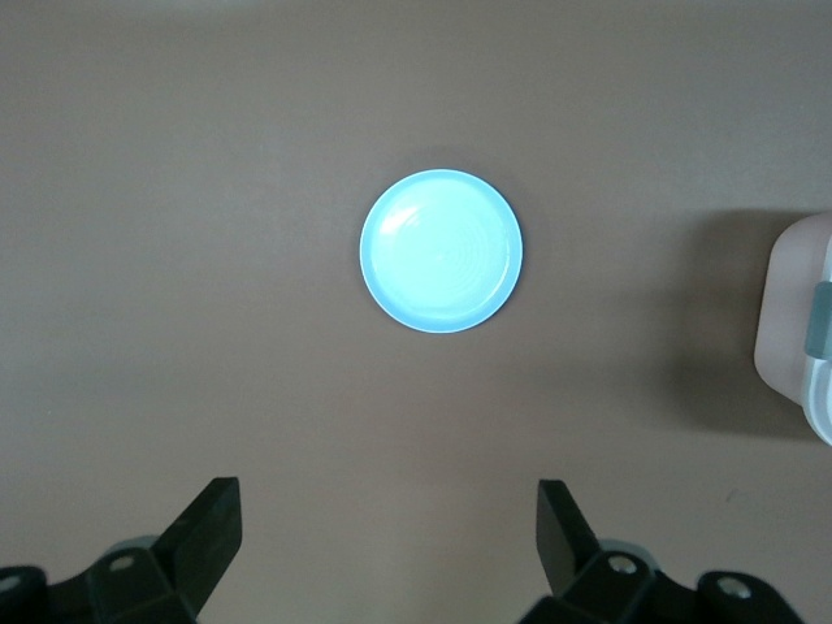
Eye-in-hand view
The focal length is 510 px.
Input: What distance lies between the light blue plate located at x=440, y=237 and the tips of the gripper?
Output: 17.6in.
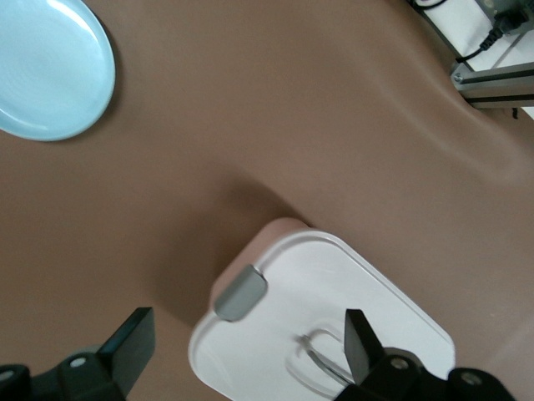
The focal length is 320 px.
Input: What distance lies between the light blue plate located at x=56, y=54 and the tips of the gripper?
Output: 16.5in.
